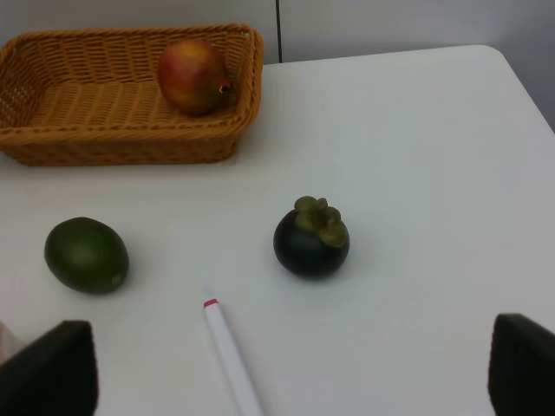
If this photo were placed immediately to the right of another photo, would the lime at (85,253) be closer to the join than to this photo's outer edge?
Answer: yes
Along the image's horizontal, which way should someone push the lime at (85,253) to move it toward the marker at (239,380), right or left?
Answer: right
